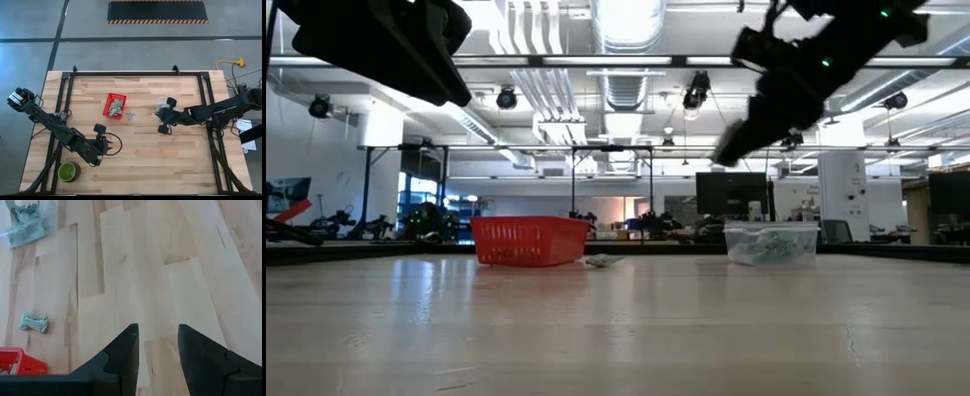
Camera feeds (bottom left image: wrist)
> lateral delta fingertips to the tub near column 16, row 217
Approximately 9.6 in left.
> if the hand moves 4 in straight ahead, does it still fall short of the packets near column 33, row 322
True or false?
true
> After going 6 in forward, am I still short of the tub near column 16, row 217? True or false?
true
